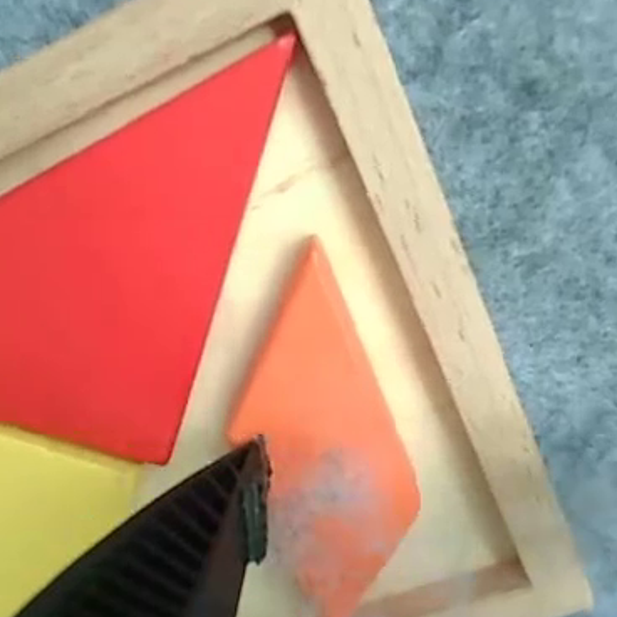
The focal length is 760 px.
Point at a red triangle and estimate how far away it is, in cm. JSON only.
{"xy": [51, 316], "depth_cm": 11.3}
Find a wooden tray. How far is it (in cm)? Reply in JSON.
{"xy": [487, 564], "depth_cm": 13.8}
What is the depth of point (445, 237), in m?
0.11
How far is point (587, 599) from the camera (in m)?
0.13
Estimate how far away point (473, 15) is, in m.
0.10
